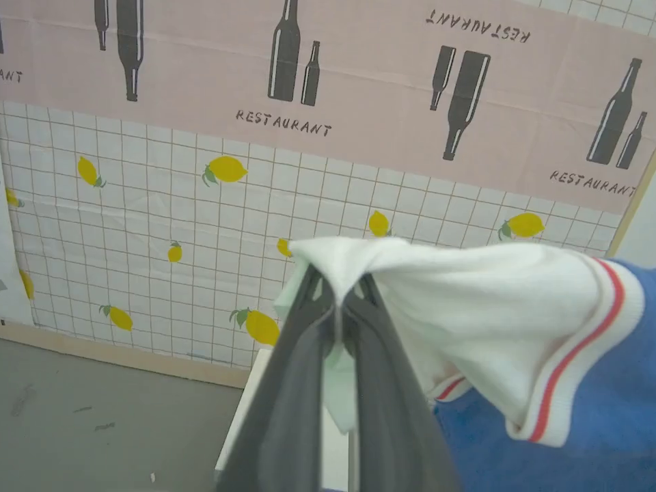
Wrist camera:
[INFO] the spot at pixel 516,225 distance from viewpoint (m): 0.643
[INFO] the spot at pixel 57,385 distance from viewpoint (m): 0.751
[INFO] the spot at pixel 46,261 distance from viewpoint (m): 0.710
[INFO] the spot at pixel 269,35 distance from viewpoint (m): 0.530
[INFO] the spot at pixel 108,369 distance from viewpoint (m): 0.812
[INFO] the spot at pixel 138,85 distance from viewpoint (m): 0.562
